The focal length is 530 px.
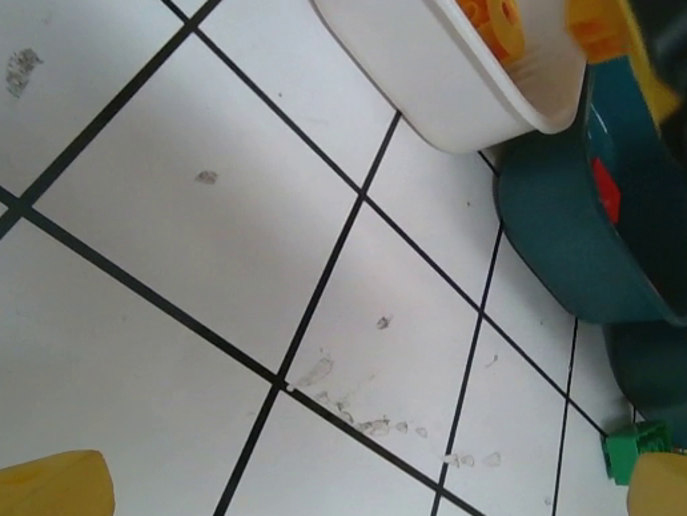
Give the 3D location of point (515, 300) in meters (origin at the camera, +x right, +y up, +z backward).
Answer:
(0.106, -0.026, -0.318)

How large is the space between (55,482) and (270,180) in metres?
0.152

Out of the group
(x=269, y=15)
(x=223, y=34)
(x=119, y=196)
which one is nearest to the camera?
(x=119, y=196)

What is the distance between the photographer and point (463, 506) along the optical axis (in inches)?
9.55

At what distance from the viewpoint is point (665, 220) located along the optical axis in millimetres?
401

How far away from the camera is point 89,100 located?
175mm

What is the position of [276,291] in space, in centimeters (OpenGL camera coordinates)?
(-2.6, -1.3, -20.4)

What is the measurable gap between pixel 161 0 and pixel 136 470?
0.546 ft

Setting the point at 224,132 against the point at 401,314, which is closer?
the point at 224,132

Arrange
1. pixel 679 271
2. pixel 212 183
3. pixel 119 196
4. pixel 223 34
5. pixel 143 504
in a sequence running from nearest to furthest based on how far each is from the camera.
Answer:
pixel 143 504, pixel 119 196, pixel 212 183, pixel 223 34, pixel 679 271

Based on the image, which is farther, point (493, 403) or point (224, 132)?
point (493, 403)

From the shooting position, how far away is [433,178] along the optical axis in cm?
29.2

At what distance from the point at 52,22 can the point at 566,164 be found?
24.0 cm

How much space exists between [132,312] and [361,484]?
111 mm

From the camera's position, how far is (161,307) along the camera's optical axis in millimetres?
172

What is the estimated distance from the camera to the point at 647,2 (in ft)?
0.535

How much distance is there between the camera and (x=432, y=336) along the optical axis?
0.258 meters

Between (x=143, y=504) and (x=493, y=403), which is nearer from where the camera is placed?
(x=143, y=504)

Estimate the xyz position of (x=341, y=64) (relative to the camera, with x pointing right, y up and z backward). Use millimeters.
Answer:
(-1, 95, -264)

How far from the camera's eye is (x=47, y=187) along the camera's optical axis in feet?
0.523

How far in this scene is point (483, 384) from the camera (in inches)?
10.86

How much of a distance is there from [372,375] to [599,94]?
1.203ft
